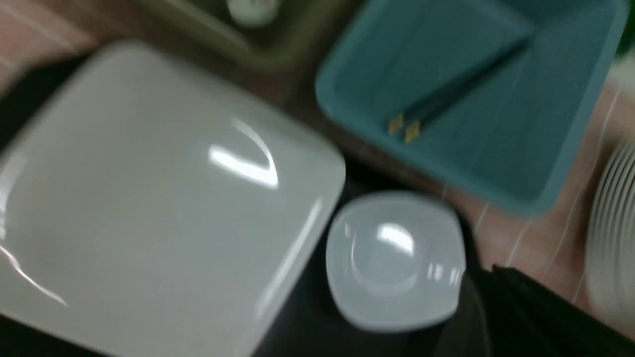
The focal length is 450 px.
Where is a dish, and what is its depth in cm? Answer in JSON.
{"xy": [394, 260], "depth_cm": 38.3}
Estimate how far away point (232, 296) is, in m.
0.345
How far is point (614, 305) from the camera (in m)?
0.433
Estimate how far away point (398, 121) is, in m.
0.397
